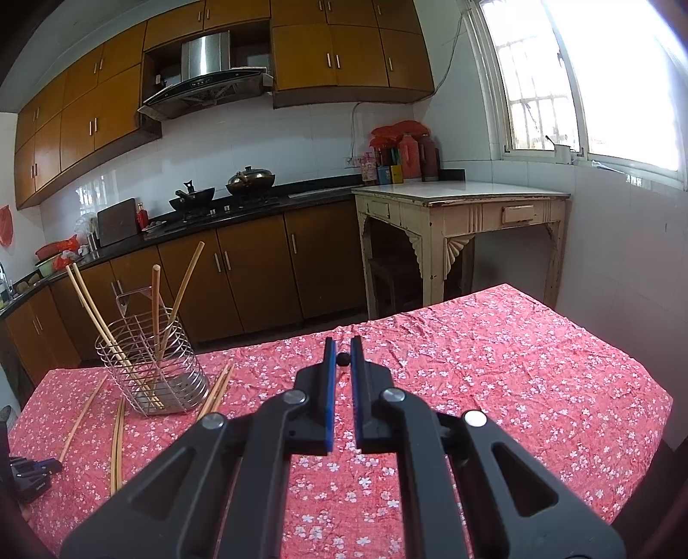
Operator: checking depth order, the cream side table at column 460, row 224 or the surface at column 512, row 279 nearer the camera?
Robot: the cream side table at column 460, row 224
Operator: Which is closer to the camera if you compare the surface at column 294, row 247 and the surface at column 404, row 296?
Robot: the surface at column 404, row 296
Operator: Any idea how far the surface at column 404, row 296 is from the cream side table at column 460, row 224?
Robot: 1.7 feet
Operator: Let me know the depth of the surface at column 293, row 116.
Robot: 5.3 feet
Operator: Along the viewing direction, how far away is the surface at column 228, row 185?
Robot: 4.6 feet
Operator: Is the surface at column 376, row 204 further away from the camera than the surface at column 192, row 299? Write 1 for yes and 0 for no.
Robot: 0
